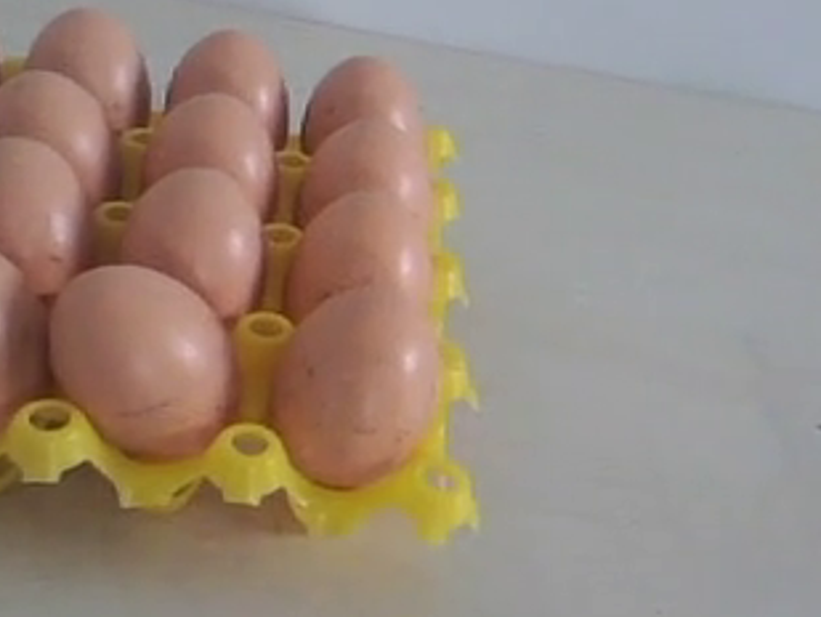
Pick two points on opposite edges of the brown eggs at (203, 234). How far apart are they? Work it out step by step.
Real size: about 3.8 cm
Edges: (142, 200), (262, 268)
Apparent size = sqrt((262 - 142)^2 + (268 - 200)^2) = 138 px
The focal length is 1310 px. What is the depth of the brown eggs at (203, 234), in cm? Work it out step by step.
Depth = focal length * real size / apparent size = 1310 * 3.8 / 138 = 36.1 cm
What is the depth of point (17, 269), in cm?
36.0
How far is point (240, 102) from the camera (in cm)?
41.6
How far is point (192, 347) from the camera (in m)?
0.33
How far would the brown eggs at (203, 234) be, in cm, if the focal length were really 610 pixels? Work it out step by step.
Depth = focal length * real size / apparent size = 610 * 3.8 / 138 = 16.8 cm
